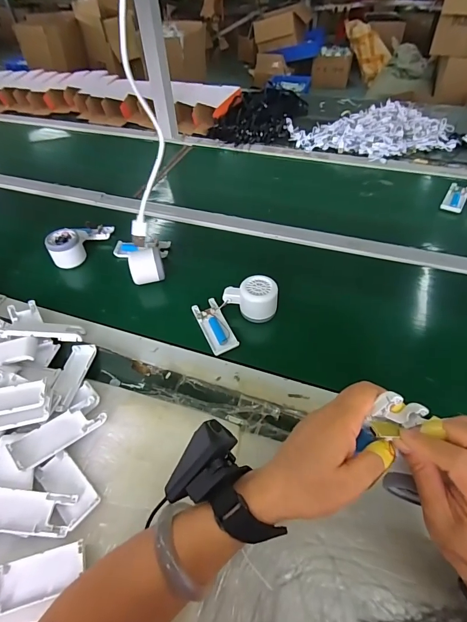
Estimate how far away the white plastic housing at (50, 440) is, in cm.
42.9
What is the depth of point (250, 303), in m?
0.524
